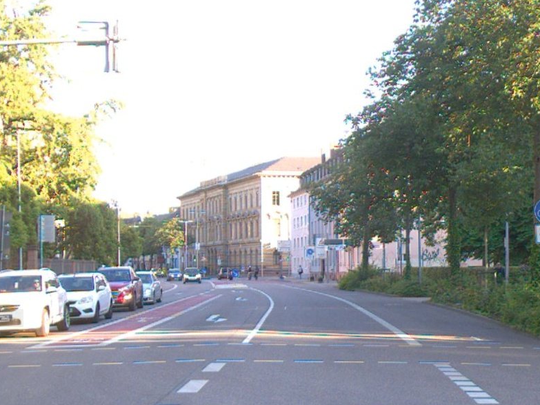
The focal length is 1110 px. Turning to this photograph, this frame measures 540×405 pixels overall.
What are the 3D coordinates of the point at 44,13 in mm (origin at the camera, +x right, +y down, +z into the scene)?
(-14574, -11686, 74998)

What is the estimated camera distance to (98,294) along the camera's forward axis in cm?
3544

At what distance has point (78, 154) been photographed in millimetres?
71123

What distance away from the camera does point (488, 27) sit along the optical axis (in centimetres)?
2408

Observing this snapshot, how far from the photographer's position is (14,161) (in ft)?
240

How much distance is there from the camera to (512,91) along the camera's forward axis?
2079 cm

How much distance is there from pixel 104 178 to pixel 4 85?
9446 mm

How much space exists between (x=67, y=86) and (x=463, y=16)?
59.2m

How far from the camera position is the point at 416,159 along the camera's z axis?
44.8 meters

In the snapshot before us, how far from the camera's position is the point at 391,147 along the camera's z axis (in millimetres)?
45984

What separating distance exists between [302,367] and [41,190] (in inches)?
2445

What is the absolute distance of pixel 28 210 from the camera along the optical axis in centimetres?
6540

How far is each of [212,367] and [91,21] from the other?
7027mm

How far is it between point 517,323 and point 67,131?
1833 inches

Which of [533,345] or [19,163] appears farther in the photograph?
[19,163]

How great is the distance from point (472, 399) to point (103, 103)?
66.6 metres

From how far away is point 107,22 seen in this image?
69.0 ft

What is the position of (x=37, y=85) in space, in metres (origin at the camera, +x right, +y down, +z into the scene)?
(-14.74, -7.09, 73.35)

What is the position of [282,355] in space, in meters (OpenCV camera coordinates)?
(0.22, 2.55, 19.42)
